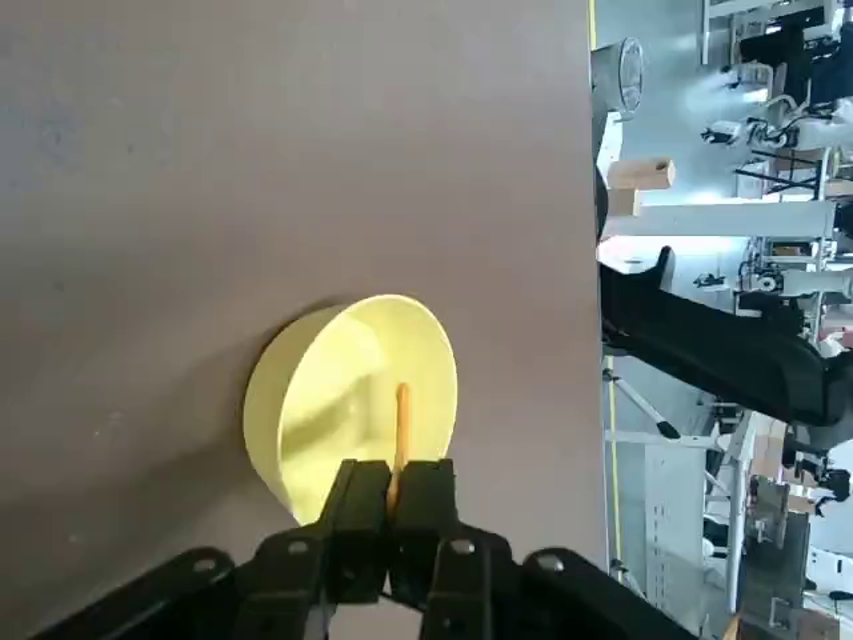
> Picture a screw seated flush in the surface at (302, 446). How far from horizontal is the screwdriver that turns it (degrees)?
77 degrees
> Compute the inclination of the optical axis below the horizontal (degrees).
39 degrees
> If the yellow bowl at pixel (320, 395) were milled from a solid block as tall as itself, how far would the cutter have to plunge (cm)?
4.1 centimeters
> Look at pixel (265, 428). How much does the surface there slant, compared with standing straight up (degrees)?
14 degrees
